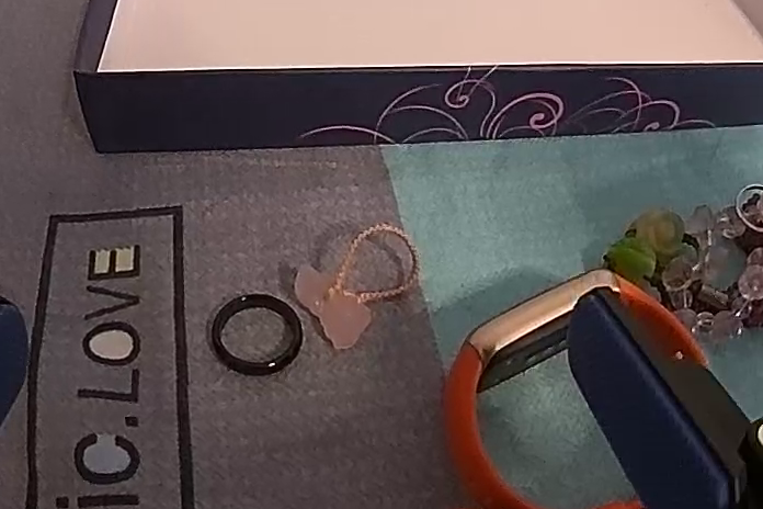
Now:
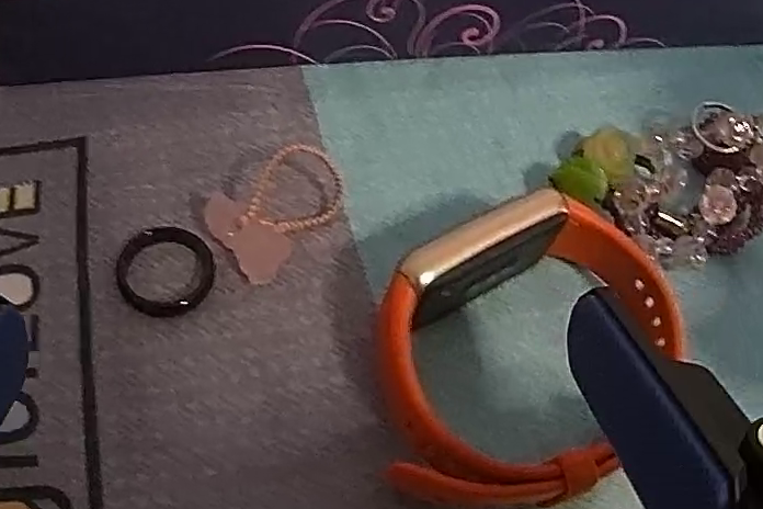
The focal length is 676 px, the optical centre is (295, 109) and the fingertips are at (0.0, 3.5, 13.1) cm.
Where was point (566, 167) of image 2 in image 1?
[619, 246]
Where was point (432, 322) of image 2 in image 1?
[494, 387]
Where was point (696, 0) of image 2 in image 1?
[745, 84]
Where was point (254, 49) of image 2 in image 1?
[339, 130]
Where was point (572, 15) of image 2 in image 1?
[631, 101]
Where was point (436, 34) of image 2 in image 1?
[506, 119]
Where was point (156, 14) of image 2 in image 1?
[249, 96]
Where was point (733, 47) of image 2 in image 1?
out of view
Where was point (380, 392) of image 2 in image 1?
[447, 448]
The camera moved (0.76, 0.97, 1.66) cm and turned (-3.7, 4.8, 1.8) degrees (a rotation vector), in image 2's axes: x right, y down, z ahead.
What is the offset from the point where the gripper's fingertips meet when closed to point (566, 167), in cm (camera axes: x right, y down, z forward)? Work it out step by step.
Match in image 1: (619, 246)
Lens distortion: too large to triangulate
Depth by eye ≈ 16.2 cm
Right of the camera ≈ 6.9 cm
Down from the camera ≈ 1.5 cm
From the fingertips = (right, down, depth) - fingertips = (6.9, 1.5, 16.2) - (0.0, 3.5, 13.1) = (6.9, -2.0, 3.1) cm
Between the fingers? no
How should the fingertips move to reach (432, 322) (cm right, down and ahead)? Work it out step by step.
Match in image 1: (494, 387)
Lens distortion: too large to triangulate
Depth by eye ≈ 13.9 cm
Right of the camera ≈ 3.0 cm
Down from the camera ≈ 4.6 cm
From the fingertips = (right, down, depth) - fingertips = (3.0, 4.6, 13.9) - (0.0, 3.5, 13.1) = (3.0, 1.1, 0.8) cm
Between the fingers? maybe
